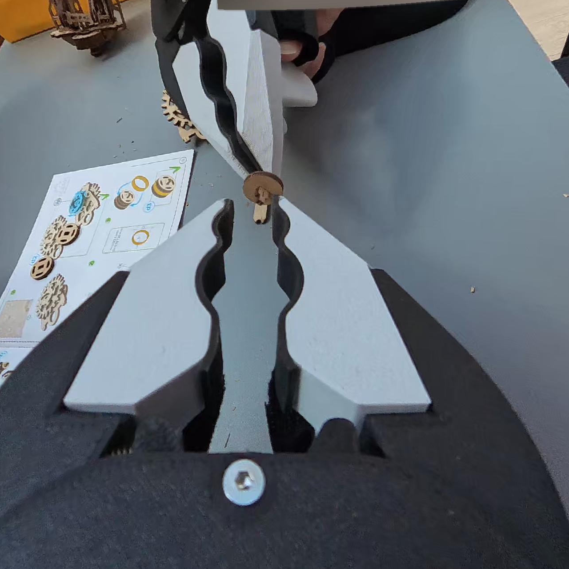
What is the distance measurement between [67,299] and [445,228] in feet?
0.794

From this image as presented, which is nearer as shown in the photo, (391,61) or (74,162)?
(391,61)

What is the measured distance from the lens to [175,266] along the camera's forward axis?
0.094 m

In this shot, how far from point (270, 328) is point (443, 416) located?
0.449 ft

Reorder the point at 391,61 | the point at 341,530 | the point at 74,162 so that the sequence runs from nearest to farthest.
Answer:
the point at 341,530 < the point at 391,61 < the point at 74,162

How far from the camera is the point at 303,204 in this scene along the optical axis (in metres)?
0.224

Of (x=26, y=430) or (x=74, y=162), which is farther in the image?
(x=74, y=162)

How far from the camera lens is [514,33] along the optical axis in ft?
0.760

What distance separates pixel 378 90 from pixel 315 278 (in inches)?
8.29

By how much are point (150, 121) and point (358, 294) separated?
28.8 centimetres

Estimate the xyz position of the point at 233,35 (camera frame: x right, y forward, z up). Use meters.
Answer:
(-0.023, 0.145, 0.112)

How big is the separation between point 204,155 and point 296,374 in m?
0.231

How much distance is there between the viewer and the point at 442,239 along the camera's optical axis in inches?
7.69

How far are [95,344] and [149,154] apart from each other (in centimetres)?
24.8

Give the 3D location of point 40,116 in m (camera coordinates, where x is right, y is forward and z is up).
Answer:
(-0.266, 0.345, 0.183)

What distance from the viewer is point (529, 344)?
0.170m

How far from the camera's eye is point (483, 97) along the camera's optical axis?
0.220 meters

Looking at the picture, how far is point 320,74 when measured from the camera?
24.9 cm

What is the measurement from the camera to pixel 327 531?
0.051m

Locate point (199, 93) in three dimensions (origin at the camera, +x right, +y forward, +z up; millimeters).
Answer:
(-43, 168, 98)

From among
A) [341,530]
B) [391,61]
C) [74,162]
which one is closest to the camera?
[341,530]

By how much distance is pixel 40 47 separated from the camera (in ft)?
1.342

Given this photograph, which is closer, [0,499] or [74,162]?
[0,499]
